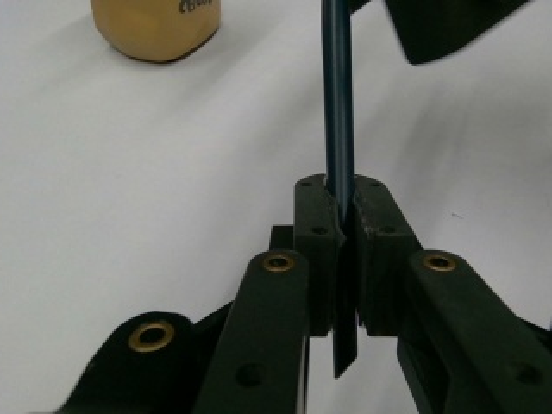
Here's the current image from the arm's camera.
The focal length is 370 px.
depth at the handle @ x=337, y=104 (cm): 9
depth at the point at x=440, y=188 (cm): 18
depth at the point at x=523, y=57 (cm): 26
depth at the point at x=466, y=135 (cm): 21
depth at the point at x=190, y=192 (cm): 18
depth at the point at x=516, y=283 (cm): 15
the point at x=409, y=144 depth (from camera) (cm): 20
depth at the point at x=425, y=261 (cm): 7
